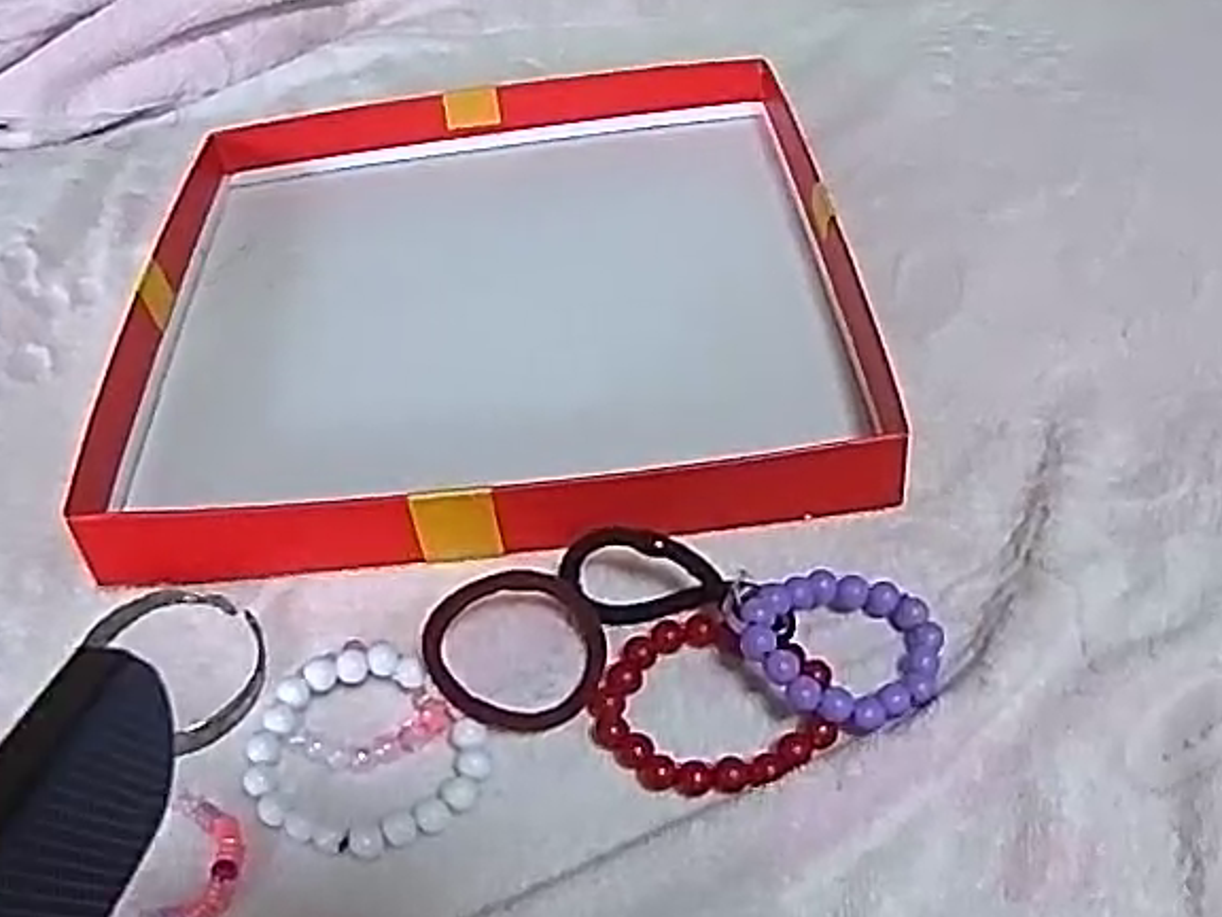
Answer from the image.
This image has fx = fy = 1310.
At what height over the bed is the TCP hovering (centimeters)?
19.1

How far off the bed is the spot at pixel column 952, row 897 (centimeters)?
0.0

